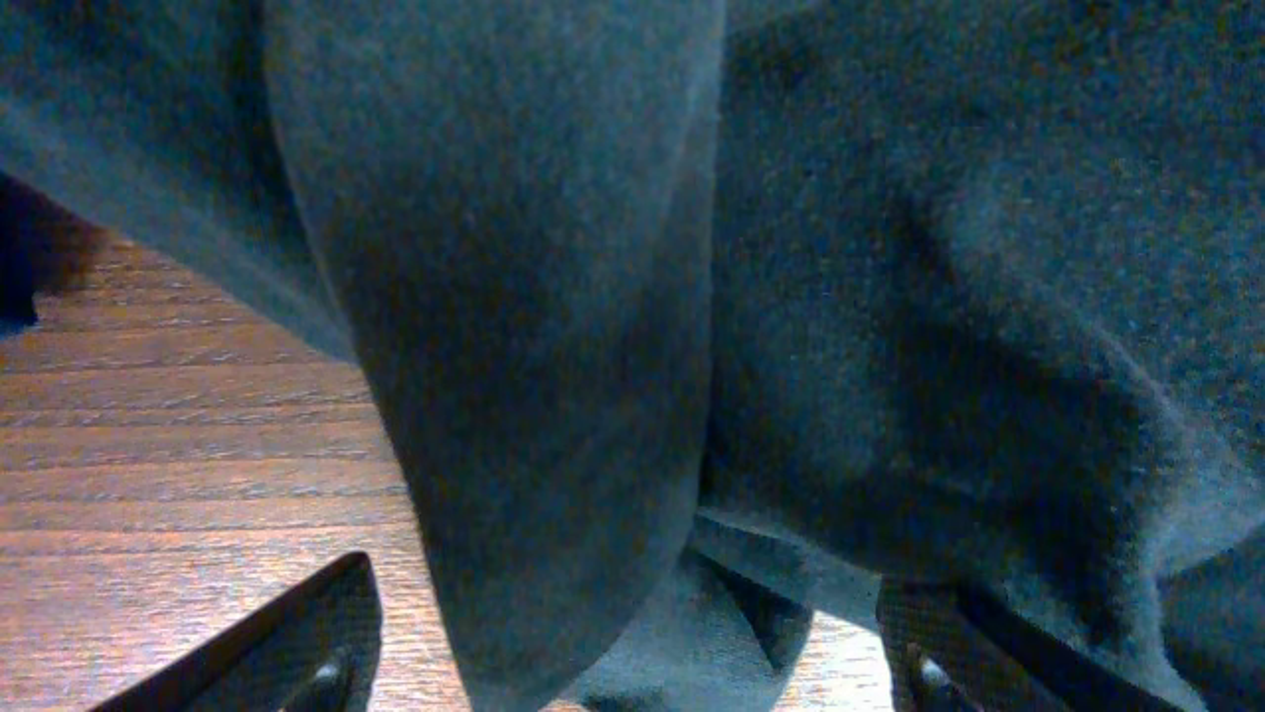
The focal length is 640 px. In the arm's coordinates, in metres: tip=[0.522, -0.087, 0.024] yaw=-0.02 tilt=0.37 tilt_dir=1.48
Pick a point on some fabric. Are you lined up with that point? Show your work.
Fabric: at (775, 275)
Where the gripper would land: (627, 573)
Gap right in the image ≈ 0.024 m
Gap up in the image ≈ 0.045 m
Image right, in the arm's axes = (cos(yaw), sin(yaw)) = (cos(-0.02), sin(-0.02)) = (1.000, -0.020)
Image up, in the arm's axes = (-sin(yaw), cos(yaw)) = (0.020, 1.000)
Move = gap right * image right + gap up * image up = 0.024 * (1.000, -0.020) + 0.045 * (0.020, 1.000) = (0.025, 0.045) m
Target = tip + move = (0.522, -0.087) + (0.025, 0.045) = (0.547, -0.042) m
Distance to move = sqrt(0.025^2 + 0.045^2) = 0.051 m
Lined up (within 0.02 m)? 0.051 >= 0.02, so no
